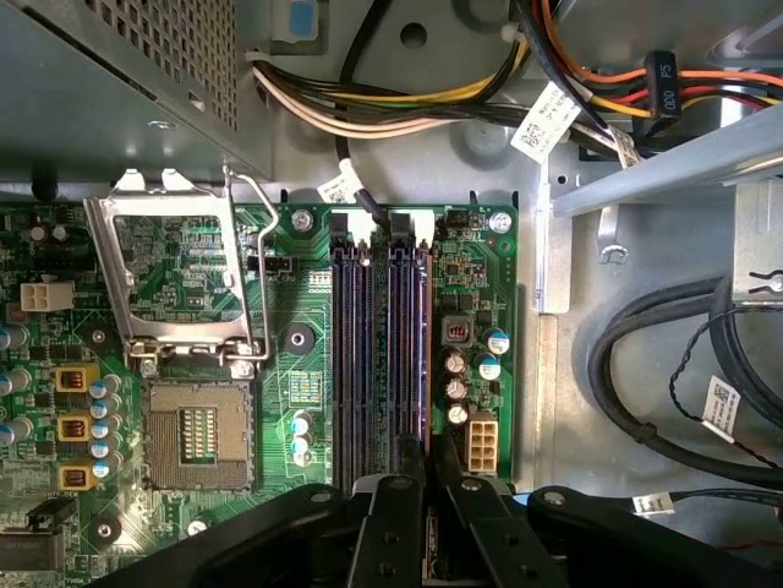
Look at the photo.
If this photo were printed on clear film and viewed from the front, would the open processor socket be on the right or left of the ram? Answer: left
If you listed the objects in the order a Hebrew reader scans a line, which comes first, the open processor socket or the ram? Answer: the ram
